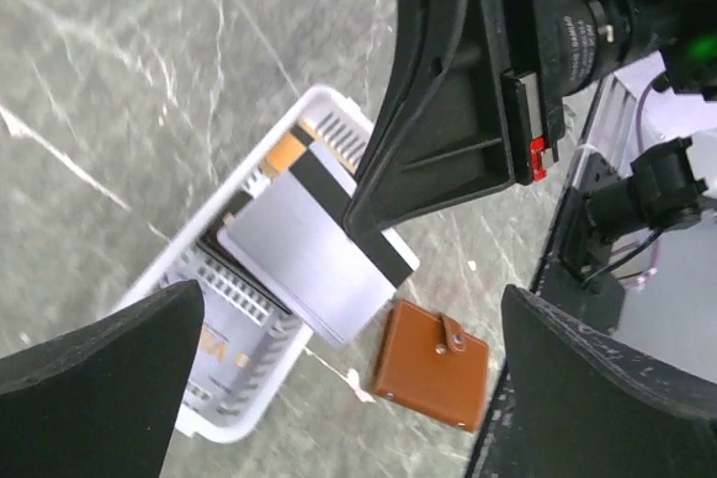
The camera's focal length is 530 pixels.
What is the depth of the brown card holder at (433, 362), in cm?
43.7
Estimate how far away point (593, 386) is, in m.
0.087
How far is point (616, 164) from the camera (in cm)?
73.5
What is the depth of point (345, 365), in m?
0.412
